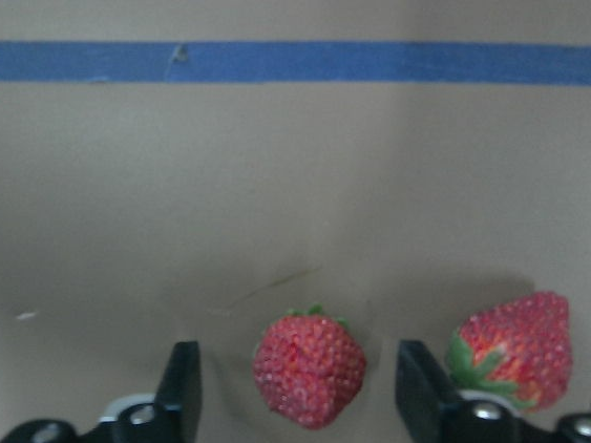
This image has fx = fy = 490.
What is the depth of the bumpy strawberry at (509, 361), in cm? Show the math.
Actual size ≈ 2.7 cm
Edges: (509, 302), (509, 399)
Size in pixels = 399 − 302 = 97 px
Depth = focal length × actual size / size in pixels = 490 × 2.7 / 97 = 13.6 cm
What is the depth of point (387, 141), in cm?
13.2
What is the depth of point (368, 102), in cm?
12.8
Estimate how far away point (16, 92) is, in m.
0.127
